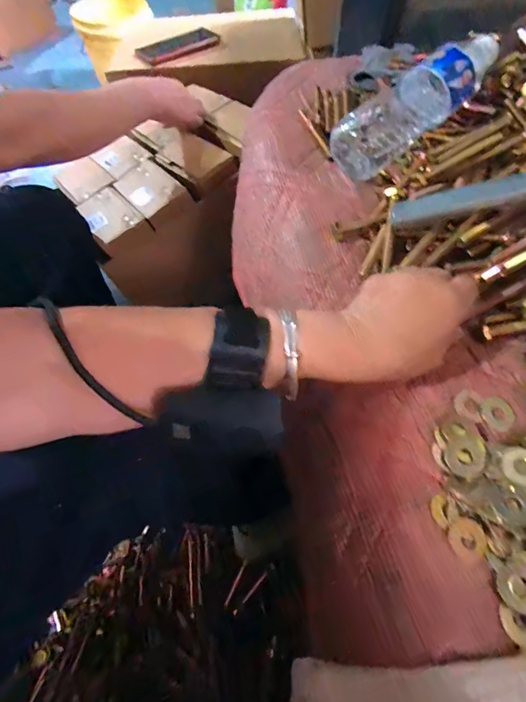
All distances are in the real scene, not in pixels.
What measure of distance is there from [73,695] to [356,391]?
0.598m

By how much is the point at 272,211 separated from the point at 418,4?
510 millimetres

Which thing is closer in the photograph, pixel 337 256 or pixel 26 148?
pixel 337 256

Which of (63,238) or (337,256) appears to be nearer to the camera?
(337,256)

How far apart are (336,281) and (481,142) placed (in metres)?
0.217

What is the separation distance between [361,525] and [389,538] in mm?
19

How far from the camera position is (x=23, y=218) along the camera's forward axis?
22.42 inches

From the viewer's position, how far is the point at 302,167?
42.7 centimetres

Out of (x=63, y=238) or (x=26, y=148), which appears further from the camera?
(x=63, y=238)

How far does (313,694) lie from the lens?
0.235 metres

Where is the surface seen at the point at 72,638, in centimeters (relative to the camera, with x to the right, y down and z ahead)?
(-26.5, 40.2, 59.8)

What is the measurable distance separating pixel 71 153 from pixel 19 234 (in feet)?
0.539

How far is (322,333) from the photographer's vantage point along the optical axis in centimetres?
27.3

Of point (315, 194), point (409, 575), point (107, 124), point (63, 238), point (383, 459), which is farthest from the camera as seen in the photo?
point (63, 238)

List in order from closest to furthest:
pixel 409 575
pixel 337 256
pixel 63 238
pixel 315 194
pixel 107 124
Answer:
1. pixel 409 575
2. pixel 337 256
3. pixel 315 194
4. pixel 107 124
5. pixel 63 238

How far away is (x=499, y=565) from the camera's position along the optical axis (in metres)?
0.241

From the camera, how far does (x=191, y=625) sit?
63.4cm

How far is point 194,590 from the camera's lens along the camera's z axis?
65.2 cm

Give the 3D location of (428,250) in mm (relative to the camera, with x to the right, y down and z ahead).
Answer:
(150, -92, 347)

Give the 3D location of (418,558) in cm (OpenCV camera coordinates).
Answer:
(9.5, 12.4, 24.4)

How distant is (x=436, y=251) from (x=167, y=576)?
617 millimetres

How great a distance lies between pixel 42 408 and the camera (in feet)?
0.765

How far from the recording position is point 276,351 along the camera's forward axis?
0.840 ft
